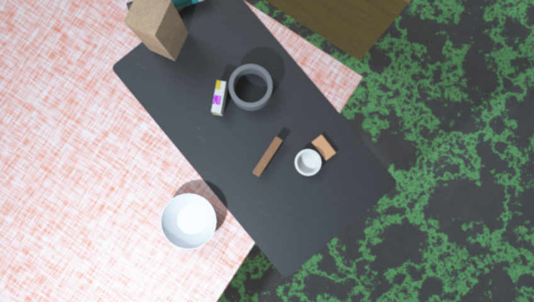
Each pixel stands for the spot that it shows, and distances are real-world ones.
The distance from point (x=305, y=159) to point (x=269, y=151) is 85 mm.
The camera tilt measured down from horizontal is 87°.
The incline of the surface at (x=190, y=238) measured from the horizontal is 52°.
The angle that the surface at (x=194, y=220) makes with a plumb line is 90°.
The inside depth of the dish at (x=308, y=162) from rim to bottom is 18 mm.
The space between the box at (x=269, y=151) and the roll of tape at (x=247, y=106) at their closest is 74 mm.
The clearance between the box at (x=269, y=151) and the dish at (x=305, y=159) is 44 mm.
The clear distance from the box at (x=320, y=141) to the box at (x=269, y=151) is 66 mm.
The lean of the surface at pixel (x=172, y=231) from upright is 34°.
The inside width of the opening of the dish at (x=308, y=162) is 49 mm.
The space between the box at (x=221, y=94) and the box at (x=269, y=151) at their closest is 127 mm.
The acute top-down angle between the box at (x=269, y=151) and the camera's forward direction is 29°.
